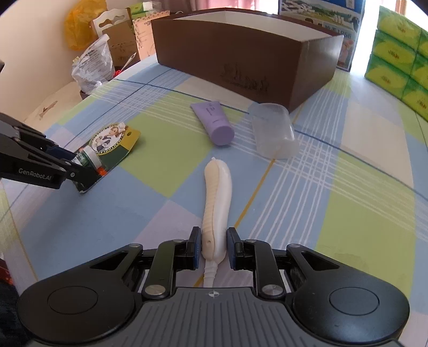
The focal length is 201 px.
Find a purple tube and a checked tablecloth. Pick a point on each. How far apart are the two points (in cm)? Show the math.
Purple tube: pixel (214, 123), depth ≈ 22.5 cm
Checked tablecloth: pixel (348, 186), depth ≈ 19.5 cm
Gap in the image plane ≈ 17.3 cm
Depth gap = 22.5 - 19.5 = 3.0 cm
Total distance = √(gap in the image plane² + depth gap²) = √(17.3² + 3.0²) = 17.6 cm
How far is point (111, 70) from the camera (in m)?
0.903
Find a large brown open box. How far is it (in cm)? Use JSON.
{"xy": [240, 61], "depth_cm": 25.2}
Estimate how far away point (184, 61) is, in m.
0.339
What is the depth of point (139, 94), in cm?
33.0
